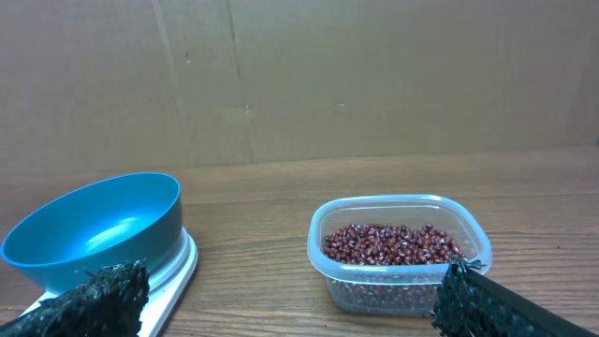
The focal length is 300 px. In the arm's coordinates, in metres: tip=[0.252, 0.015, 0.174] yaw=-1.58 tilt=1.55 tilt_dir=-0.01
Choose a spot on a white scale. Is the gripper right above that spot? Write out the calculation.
White scale: at (171, 275)
Where the gripper would land: below the image
Error right in the image ≈ -0.155 m
Error up in the image ≈ 0.177 m
Image right, in the arm's axes = (cos(yaw), sin(yaw)) = (cos(-1.58), sin(-1.58)) = (-0.009, -1.000)
Image up, in the arm's axes = (-sin(yaw), cos(yaw)) = (1.000, -0.009)
Move = error right * image right + error up * image up = -0.155 * (-0.009, -1.000) + 0.177 * (1.000, -0.009) = (0.178, 0.153) m
Goal = tip + move = (0.252, 0.015) + (0.178, 0.153) = (0.430, 0.168) m
Length of the move = sqrt(0.178^2 + 0.153^2) = 0.235 m
Lined up (within 0.02 m)? 0.235 >= 0.02, so no
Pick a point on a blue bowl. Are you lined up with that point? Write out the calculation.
Blue bowl: at (109, 225)
Where the gripper would land: below the image
Error right in the image ≈ -0.258 m
Error up in the image ≈ 0.247 m
Image right, in the arm's axes = (cos(yaw), sin(yaw)) = (cos(-1.58), sin(-1.58)) = (-0.009, -1.000)
Image up, in the arm's axes = (-sin(yaw), cos(yaw)) = (1.000, -0.009)
Move = error right * image right + error up * image up = -0.258 * (-0.009, -1.000) + 0.247 * (1.000, -0.009) = (0.249, 0.256) m
Goal = tip + move = (0.252, 0.015) + (0.249, 0.256) = (0.501, 0.271) m
Length of the move = sqrt(0.249^2 + 0.256^2) = 0.357 m
Lined up (within 0.02 m)? 0.357 >= 0.02, so no
